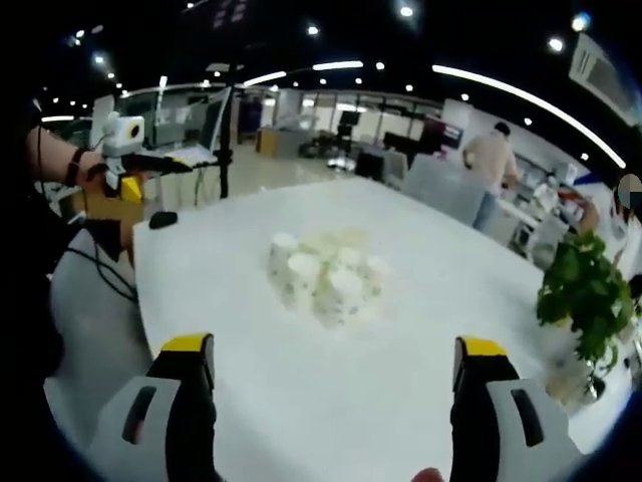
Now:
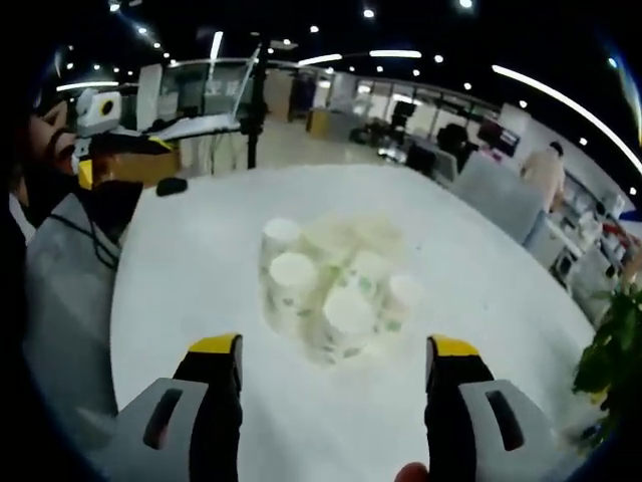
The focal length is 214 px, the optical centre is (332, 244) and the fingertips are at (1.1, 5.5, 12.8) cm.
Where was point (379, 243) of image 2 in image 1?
[352, 241]
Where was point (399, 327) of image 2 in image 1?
[379, 293]
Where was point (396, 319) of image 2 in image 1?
[377, 287]
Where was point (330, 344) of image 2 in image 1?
[339, 306]
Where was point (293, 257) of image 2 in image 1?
[301, 256]
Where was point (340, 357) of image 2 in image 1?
[347, 315]
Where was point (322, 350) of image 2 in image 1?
[333, 313]
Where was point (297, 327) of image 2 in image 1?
[311, 304]
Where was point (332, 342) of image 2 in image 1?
[341, 304]
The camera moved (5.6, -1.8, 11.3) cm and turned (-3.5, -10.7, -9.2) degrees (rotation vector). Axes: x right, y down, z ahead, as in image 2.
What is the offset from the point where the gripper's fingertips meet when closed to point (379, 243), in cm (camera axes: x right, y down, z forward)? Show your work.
Match in image 1: (352, 241)
Lens distortion: small
Without the rotation = (352, 241) rotated by (3.5, 10.7, 9.2) degrees = (395, 234)
Parallax in x = 395 − 379 = 16 px
Pixels from centre = 395 − 332 = 63 px
Depth = (focal length × move right − pixels from centre × move ahead) / parallax = (214 × 5.6 − 63 × 11.3) / 16 = (1198.4 − 711.9) / 16 = 486.5 / 16 = 30.4 cm
Right of the camera ≈ 6.9 cm
Down from the camera ≈ -0.2 cm
From the fingertips = (right, down, depth) − fingertips = (6.9, -0.2, 30.4) − (1.1, 5.5, 12.8) = (5.8, -5.7, 17.6) cm
Between the fingers? no
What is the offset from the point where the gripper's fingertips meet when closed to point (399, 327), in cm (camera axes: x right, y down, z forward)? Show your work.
Match in image 1: (379, 293)
Lens distortion: too large to triangulate
Estimated depth ≈ 22.6 cm
Right of the camera ≈ 7.8 cm
Down from the camera ≈ 9.6 cm
From the fingertips = (right, down, depth) − fingertips = (7.8, 9.6, 22.6) − (1.1, 5.5, 12.8) = (6.7, 4.1, 9.8) cm
Between the fingers? no
